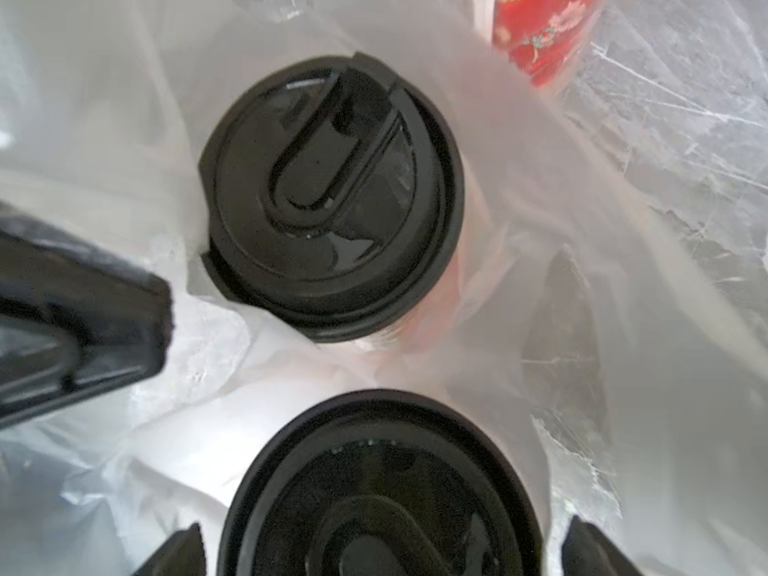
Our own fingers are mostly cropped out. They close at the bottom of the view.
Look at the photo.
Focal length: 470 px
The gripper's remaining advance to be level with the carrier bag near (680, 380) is 171 millimeters.
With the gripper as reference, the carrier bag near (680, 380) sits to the right.
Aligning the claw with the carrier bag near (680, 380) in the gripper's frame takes 187 millimeters right and 85 millimeters down.
